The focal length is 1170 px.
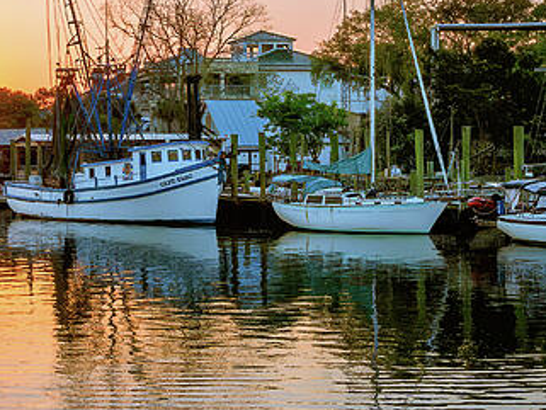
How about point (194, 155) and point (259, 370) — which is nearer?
point (259, 370)

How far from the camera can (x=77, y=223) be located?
217 ft

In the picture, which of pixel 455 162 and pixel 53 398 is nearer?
pixel 53 398

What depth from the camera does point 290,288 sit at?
33.8 m

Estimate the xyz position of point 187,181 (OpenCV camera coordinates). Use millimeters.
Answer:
(-4363, -1218, 59430)

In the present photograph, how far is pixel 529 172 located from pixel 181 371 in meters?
44.5

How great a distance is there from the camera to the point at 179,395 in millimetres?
18174

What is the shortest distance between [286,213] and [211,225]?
7730 mm

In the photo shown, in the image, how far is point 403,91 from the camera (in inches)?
3001

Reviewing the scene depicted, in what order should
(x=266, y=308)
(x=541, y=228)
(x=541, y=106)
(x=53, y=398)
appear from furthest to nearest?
(x=541, y=106) → (x=541, y=228) → (x=266, y=308) → (x=53, y=398)

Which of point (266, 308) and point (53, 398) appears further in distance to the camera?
point (266, 308)

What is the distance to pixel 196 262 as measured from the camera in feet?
139

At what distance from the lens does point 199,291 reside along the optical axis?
33331 millimetres

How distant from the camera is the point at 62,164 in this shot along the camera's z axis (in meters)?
71.0

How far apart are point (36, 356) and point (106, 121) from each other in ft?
184

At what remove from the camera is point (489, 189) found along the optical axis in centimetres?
5668

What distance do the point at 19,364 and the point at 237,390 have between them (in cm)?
468

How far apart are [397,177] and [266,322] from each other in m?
37.1

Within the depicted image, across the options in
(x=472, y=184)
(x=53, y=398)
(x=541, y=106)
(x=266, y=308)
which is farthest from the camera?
(x=541, y=106)

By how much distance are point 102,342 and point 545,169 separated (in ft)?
139

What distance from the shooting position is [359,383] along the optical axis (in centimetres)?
1927

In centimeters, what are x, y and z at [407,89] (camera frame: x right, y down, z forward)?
(852, -739, 7486)

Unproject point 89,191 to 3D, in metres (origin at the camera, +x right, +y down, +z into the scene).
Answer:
(-10.45, -0.77, 65.76)
